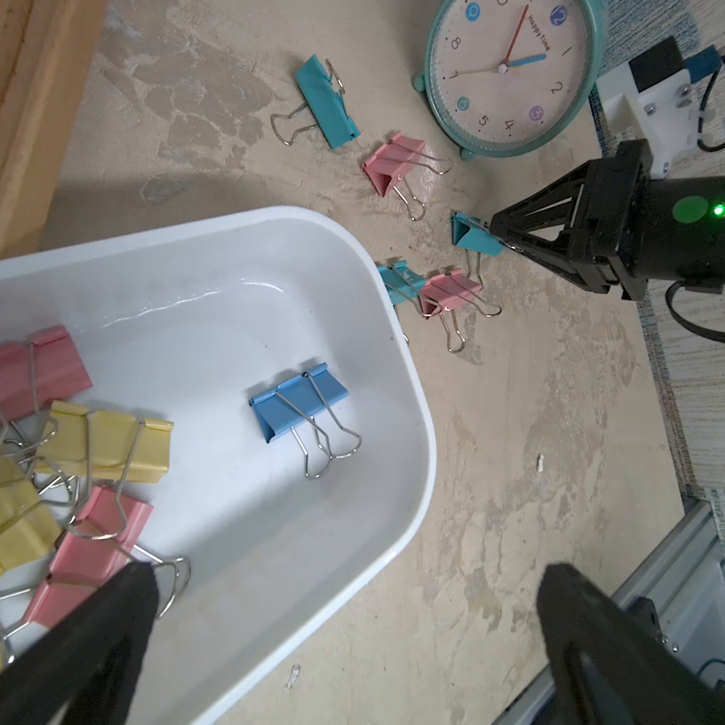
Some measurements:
Input: Viewing the camera frame through a mirror by mistake, on which side of the gripper would the teal clip at pixel x=473, y=234 seem to be, right or left?
Output: left
Input: To close up the packing gap between the gripper and the teal clip at pixel x=473, y=234, which direction should the teal clip at pixel x=473, y=234 be pushed, as seen from the camera, left or right?
Output: left
